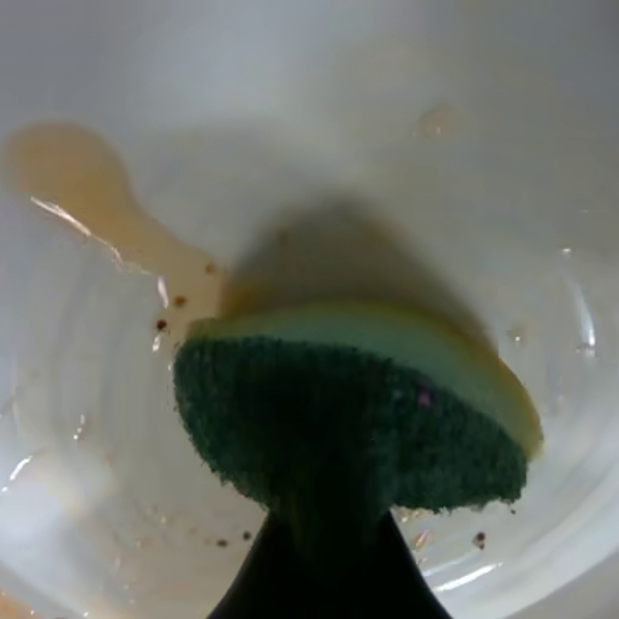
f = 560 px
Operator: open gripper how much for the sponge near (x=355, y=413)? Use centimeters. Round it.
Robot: ~3 centimeters
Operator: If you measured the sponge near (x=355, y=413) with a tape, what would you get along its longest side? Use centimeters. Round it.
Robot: ~6 centimeters
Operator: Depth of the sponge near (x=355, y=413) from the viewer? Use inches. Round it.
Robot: ~3 inches
